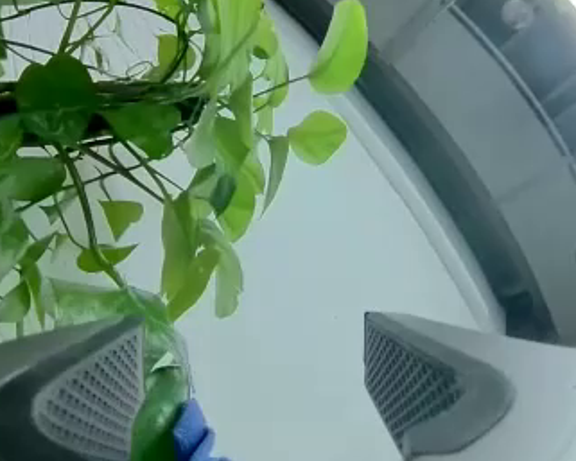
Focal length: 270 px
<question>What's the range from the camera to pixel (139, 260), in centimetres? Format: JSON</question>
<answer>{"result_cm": 57}</answer>
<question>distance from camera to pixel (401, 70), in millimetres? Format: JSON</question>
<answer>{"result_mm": 1595}</answer>
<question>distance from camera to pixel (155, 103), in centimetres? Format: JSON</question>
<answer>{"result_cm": 28}</answer>
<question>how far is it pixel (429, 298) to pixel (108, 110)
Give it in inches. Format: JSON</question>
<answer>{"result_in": 59}</answer>
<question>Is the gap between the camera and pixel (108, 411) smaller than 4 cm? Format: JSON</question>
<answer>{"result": false}</answer>
